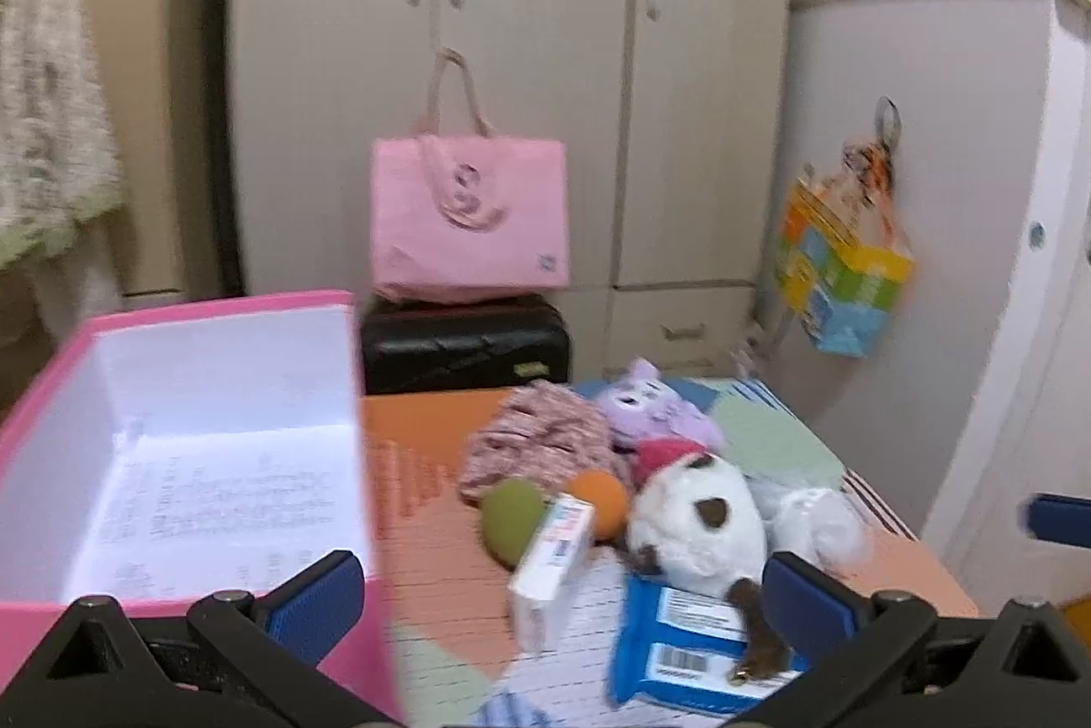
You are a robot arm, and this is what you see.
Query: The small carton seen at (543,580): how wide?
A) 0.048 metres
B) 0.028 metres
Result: B)
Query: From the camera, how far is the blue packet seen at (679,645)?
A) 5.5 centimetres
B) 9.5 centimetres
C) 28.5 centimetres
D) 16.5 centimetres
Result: C)
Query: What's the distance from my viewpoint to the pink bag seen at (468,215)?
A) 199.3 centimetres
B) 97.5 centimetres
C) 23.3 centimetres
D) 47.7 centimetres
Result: B)
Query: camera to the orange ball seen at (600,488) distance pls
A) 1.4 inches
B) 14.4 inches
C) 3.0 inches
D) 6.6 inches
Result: B)
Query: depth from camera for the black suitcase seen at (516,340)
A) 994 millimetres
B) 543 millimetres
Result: A)
